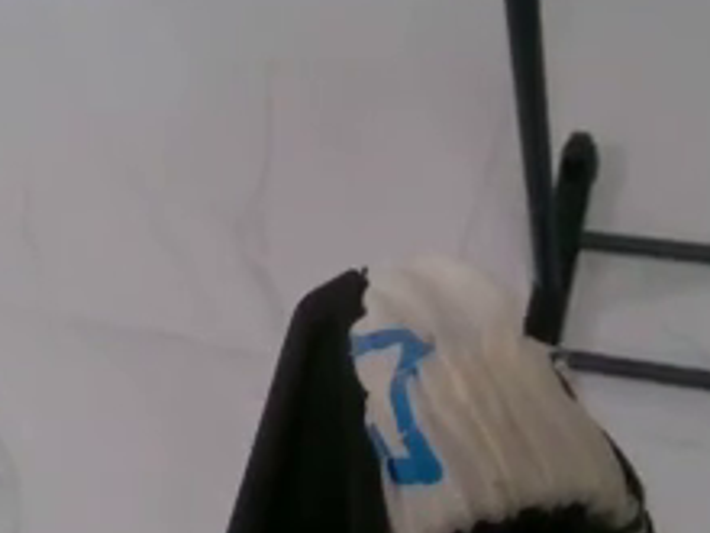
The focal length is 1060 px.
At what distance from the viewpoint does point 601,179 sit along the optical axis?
3.843 ft

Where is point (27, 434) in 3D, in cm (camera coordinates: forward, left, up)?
(110.5, 35.3, -18.1)

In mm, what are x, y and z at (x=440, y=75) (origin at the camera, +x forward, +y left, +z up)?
(1285, -101, 226)

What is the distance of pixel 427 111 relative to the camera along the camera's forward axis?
1258mm

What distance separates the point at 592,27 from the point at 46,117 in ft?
2.253

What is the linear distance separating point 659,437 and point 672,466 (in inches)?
1.21

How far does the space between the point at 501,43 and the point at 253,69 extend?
308 millimetres

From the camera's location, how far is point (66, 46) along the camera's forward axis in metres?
1.412

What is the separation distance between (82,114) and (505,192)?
55.2cm

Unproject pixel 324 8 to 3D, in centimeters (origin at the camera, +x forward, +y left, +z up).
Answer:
(137.2, 4.1, 32.9)

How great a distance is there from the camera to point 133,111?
1331mm

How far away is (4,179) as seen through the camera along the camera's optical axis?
130.6cm

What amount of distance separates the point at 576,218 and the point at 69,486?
1.962ft

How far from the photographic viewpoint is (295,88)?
51.53 inches

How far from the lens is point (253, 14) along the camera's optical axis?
138.5 cm

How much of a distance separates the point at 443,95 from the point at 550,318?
0.346m

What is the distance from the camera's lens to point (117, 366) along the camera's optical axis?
1134mm

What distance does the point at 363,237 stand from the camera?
3.862 ft
